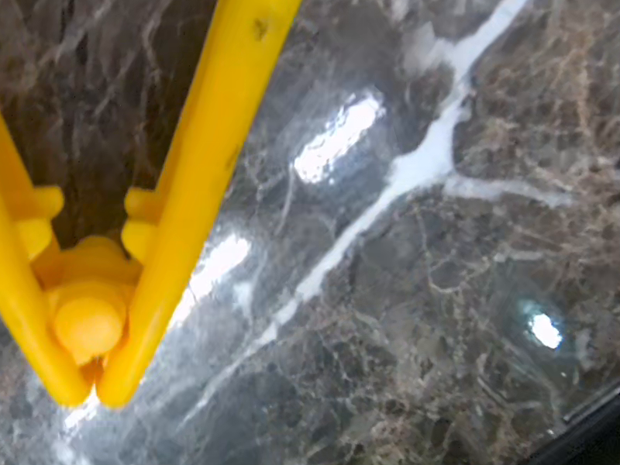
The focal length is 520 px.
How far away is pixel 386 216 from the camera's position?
0.153 meters

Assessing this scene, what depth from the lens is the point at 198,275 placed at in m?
0.144

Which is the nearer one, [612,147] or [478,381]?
[612,147]

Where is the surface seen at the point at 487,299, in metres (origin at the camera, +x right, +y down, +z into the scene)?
(0.049, 0.018, 0.174)

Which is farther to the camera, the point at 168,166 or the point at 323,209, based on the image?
the point at 323,209

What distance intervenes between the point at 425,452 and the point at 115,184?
0.135 meters

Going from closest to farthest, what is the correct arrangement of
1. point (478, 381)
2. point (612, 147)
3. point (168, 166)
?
point (168, 166) → point (612, 147) → point (478, 381)

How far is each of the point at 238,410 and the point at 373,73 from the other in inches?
3.97

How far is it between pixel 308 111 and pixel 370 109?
1.5 centimetres

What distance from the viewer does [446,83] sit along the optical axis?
0.143 m

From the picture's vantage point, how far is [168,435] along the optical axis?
16.3cm

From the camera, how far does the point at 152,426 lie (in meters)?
0.159

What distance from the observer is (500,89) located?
14.8cm

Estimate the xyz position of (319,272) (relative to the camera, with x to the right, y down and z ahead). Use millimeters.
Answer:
(1, 11, 154)

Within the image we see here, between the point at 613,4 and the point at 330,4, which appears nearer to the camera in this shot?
the point at 330,4

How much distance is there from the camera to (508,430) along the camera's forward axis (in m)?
0.198

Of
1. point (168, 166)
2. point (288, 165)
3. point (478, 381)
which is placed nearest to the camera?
point (168, 166)

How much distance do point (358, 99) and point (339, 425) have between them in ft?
0.324

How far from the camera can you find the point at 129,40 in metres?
0.115

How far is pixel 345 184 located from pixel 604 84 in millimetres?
67

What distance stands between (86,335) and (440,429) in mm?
128

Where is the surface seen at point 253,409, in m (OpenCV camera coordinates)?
(-0.019, 0.053, 0.167)

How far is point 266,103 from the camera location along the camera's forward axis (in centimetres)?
13.1
